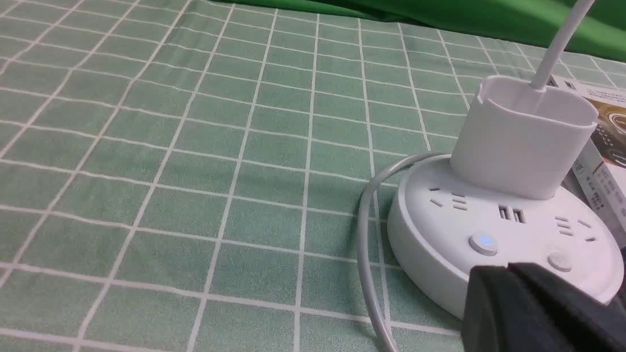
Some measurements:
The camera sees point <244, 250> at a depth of 30cm.
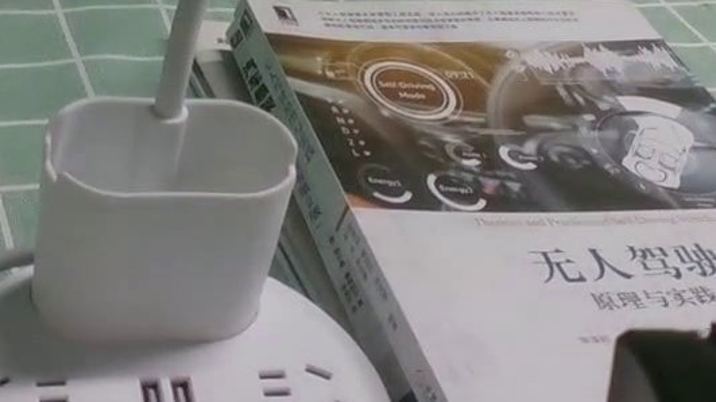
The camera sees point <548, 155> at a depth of 46cm.
